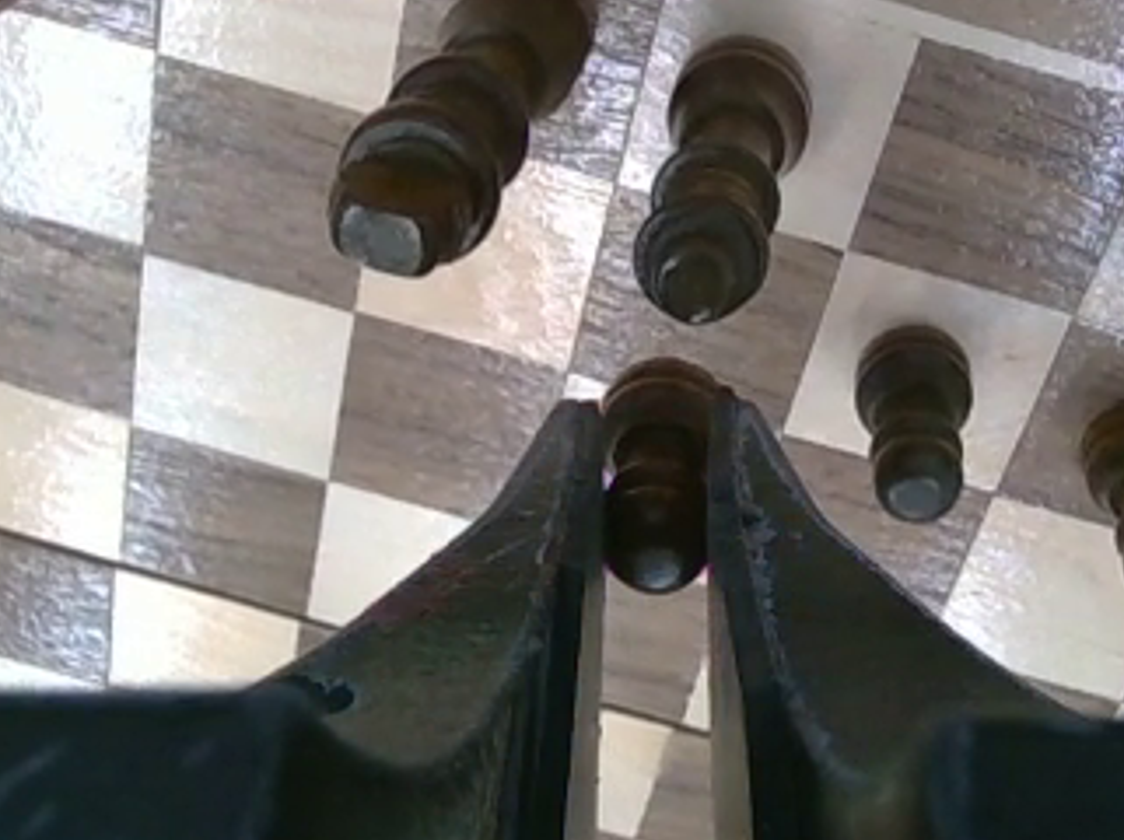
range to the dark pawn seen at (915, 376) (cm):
17
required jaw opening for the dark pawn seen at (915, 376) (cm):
1
